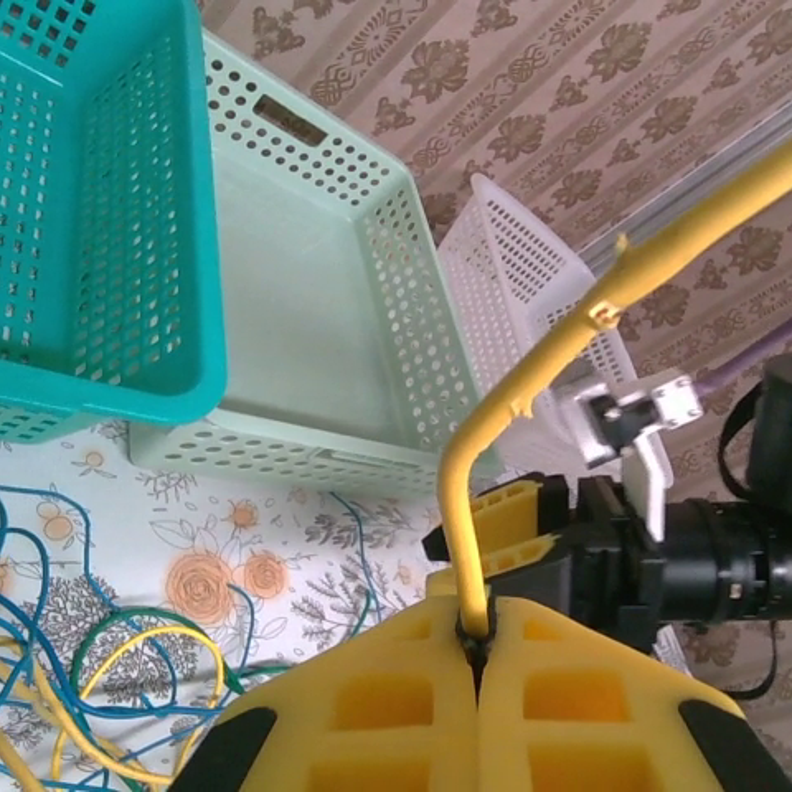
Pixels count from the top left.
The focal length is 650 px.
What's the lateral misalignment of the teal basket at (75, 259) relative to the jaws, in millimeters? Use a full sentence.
The TCP must translate sideways to align with the teal basket at (75, 259), by 233 millimeters to the left.
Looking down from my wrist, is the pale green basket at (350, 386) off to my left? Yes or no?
Yes.
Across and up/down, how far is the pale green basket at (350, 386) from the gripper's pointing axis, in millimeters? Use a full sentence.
It's 97 millimeters to the left and 151 millimeters down in the gripper's frame.
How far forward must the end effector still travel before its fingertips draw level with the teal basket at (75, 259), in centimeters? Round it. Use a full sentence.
To be level with the teal basket at (75, 259), the gripper must still advance 30 centimeters.
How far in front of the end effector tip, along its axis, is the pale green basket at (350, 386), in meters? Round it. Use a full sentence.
The remaining forward travel before the fingers are even with the pale green basket at (350, 386) is 0.41 meters.
